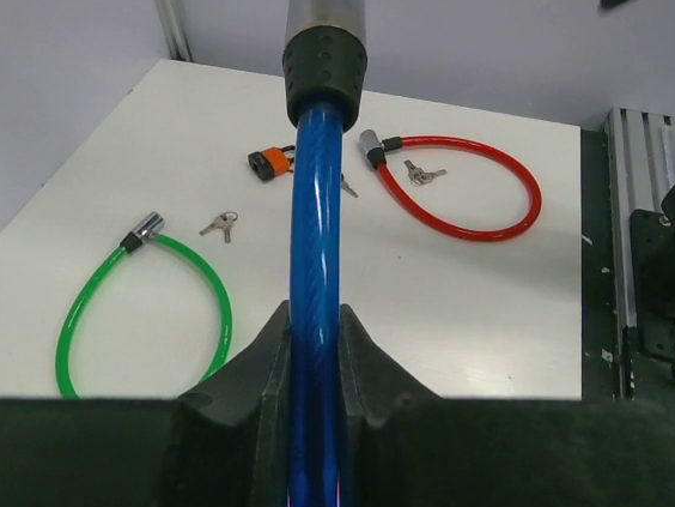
<question>Checking: how far is point (553, 348) from my camera right now?</question>
<answer>Along the camera's viewing axis, point (553, 348) is 481 mm out.</answer>
<question>In terms of depth, which comes first from the camera: point (610, 193) or point (316, 96)?</question>
<answer>Of point (610, 193) and point (316, 96), the lower depth value goes to point (316, 96).</answer>
<question>Which is the far one, point (569, 243) or point (485, 136)?</question>
<answer>Comparing how far point (569, 243) and point (485, 136) are from the camera, the farther is point (485, 136).</answer>
